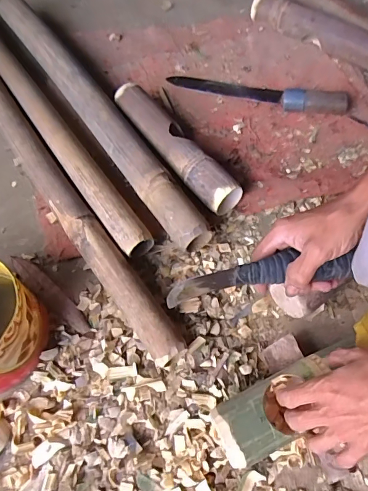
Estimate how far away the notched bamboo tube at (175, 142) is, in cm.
62.7
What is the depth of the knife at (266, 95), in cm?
70.4
